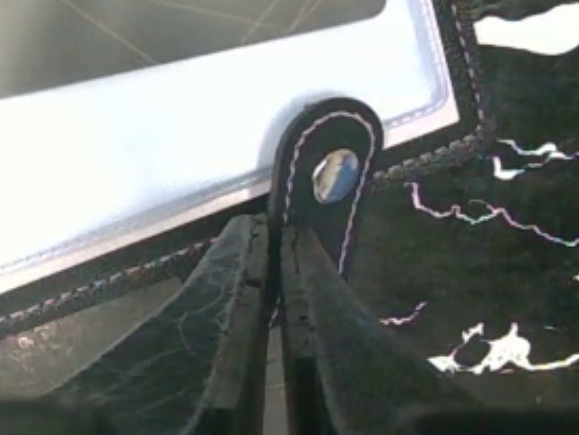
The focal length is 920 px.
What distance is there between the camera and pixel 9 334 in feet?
0.519

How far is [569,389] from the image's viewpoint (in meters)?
0.187

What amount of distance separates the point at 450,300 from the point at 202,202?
0.053 meters

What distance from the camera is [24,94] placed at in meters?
0.139

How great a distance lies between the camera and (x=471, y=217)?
0.553 ft

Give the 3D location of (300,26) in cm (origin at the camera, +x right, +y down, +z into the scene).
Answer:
(0.2, -3.0, 14.3)

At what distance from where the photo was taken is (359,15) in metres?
0.145

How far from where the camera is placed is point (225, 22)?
14.1 cm

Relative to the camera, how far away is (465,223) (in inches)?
6.65

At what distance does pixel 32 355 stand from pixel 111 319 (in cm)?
1.6

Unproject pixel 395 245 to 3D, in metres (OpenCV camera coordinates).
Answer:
(0.019, 0.005, 0.169)

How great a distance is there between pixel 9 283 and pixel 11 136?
0.083 ft

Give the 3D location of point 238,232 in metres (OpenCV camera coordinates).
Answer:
(-0.008, 0.002, 0.138)

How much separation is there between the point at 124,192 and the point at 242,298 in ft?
0.150

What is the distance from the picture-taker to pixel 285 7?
14.2 cm

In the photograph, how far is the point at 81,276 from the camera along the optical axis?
15.3cm
